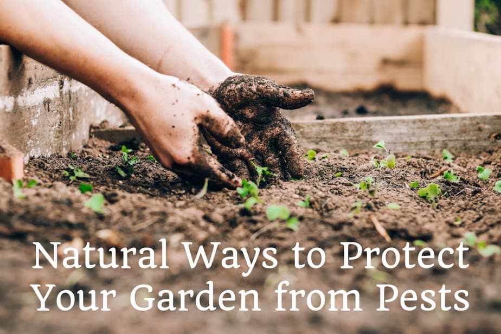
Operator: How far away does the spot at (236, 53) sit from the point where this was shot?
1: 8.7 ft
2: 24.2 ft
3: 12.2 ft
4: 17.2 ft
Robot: 1
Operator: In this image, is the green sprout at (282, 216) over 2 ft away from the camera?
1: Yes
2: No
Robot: 1
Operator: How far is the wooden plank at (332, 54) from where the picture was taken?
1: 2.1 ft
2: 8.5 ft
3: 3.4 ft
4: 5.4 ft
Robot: 2
